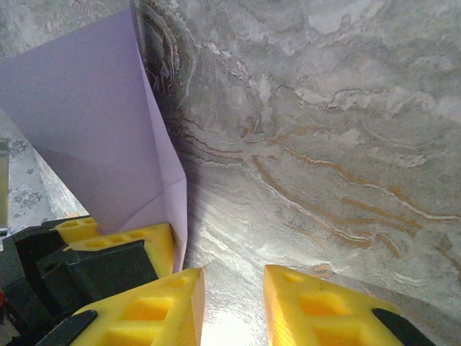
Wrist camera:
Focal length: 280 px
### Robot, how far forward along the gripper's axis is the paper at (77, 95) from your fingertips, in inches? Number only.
3.0

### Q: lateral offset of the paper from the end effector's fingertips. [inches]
left: 3.1

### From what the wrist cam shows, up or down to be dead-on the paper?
up

